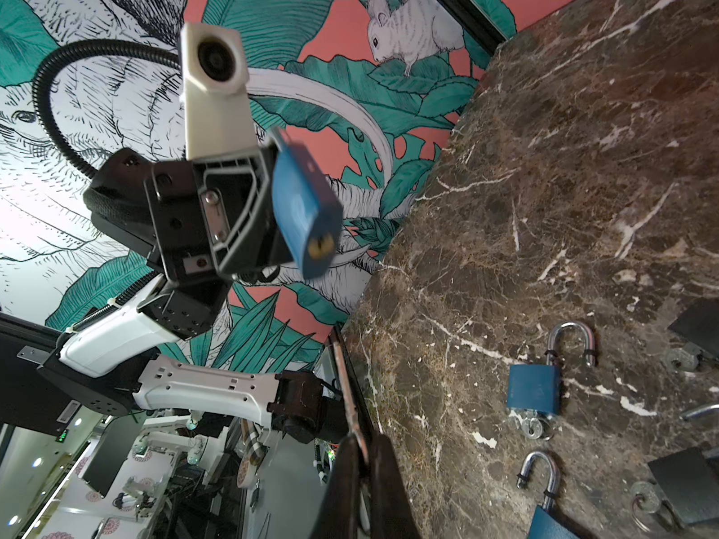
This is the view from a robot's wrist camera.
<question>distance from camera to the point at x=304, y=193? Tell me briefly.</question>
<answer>The camera is separated from the point at x=304, y=193 by 4.0in.</answer>
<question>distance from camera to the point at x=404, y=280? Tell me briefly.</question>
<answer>The camera is separated from the point at x=404, y=280 by 23.3in.</answer>
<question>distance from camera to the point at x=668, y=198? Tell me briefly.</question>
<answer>The camera is separated from the point at x=668, y=198 by 10.1in.</answer>
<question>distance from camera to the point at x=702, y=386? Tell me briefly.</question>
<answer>The camera is separated from the point at x=702, y=386 by 7.5in.</answer>
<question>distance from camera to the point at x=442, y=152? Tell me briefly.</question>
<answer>The camera is separated from the point at x=442, y=152 by 27.0in.</answer>
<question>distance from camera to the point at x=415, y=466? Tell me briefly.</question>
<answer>The camera is separated from the point at x=415, y=466 by 14.5in.</answer>
